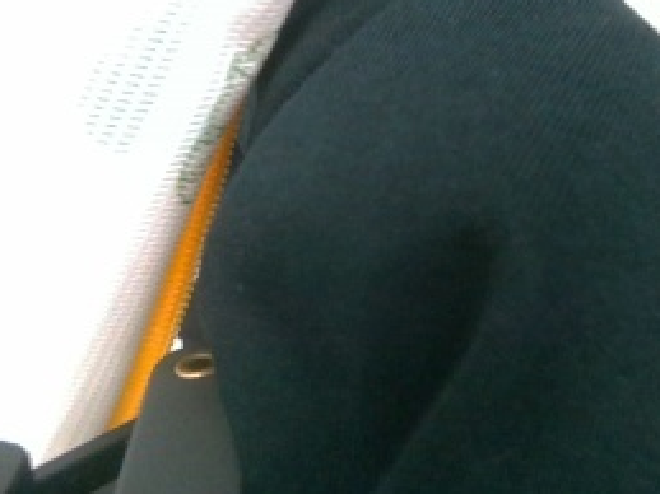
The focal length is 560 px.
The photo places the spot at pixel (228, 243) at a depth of 7 cm.
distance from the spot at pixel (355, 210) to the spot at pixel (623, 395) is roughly 4 cm
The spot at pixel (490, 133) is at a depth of 6 cm.
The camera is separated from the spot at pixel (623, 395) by 6 cm.
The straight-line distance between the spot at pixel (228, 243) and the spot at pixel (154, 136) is 3 cm.
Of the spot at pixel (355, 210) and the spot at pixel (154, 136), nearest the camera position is the spot at pixel (355, 210).
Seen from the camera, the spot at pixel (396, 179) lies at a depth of 6 cm.
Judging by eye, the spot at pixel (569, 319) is 6 cm from the camera.
